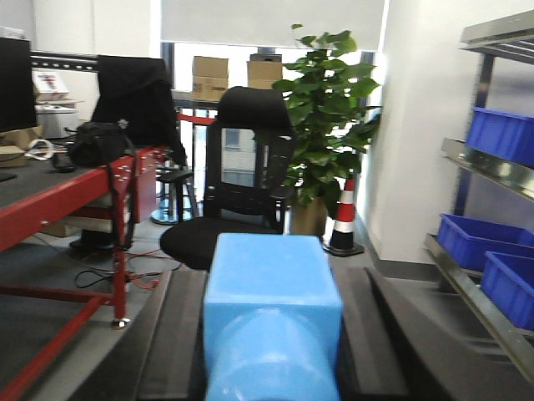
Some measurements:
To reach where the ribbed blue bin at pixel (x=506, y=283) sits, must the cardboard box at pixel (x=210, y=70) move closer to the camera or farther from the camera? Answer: Closer
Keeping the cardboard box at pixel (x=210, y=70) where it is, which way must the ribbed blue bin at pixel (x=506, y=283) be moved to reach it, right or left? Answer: Left
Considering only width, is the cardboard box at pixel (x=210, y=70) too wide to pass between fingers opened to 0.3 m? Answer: No
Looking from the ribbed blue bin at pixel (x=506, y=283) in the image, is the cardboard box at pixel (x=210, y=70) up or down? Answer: Up
